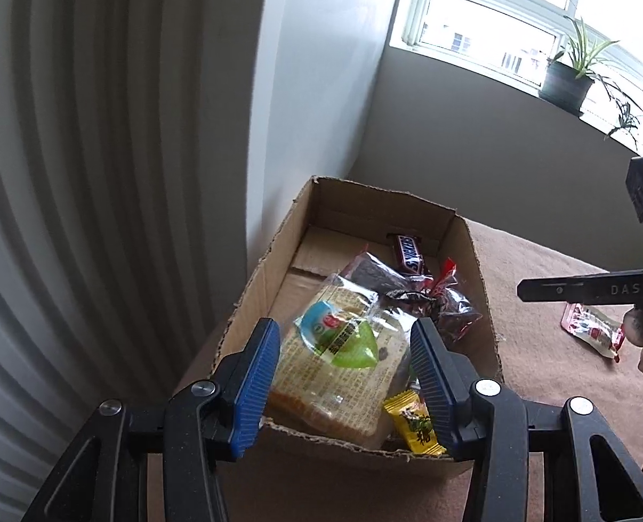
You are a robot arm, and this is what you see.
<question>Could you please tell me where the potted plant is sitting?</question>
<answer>The potted plant is sitting on the windowsill.</answer>
<question>Judge whether the yellow candy at (416, 425) lies more than 300 millimetres away from the camera. Write 1 for yes and 0 for no.</question>
<answer>0</answer>
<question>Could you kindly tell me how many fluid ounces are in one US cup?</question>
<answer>8 fluid ounces</answer>
<question>In this picture, how far from the camera is the cardboard box at (266, 259)?</question>
<answer>Somewhere near 227 millimetres.</answer>
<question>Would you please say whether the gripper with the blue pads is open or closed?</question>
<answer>It is open.</answer>
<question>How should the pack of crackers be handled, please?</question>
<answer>Grip it gently by its edges so the crackers inside don't break.</answer>
<question>So how far away from us is the potted plant at (568, 79) in this picture?</question>
<answer>I'd say 545 millimetres.</answer>
<question>Can you tell me whether the point at (435, 29) or the green-and-blue jelly cup at (345, 340) is closer to the camera?</question>
<answer>The nearer one is the green-and-blue jelly cup at (345, 340).</answer>
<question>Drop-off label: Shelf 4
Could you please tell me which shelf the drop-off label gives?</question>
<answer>Shelf 4</answer>
